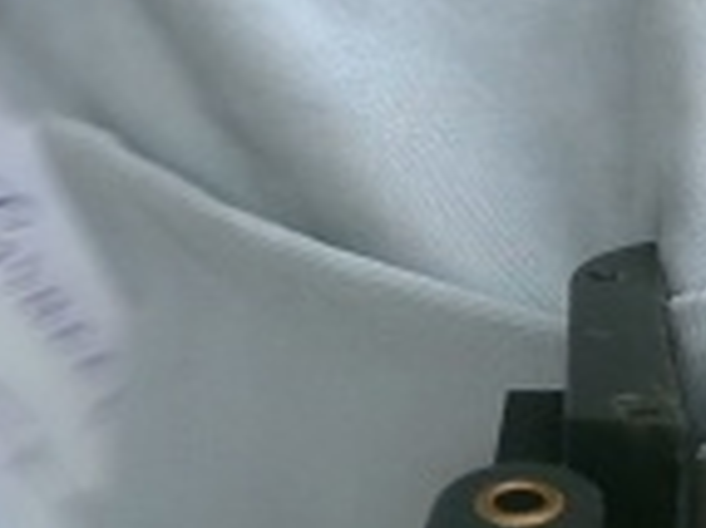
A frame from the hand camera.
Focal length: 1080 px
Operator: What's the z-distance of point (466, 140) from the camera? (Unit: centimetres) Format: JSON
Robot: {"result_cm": 14}
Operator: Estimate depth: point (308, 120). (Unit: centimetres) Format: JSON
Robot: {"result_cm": 15}
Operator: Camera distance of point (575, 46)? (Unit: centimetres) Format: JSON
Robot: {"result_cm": 14}
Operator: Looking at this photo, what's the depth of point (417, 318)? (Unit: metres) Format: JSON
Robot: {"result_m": 0.13}
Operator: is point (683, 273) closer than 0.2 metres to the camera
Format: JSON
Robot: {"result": true}
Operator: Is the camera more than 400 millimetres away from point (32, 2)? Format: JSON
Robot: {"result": false}
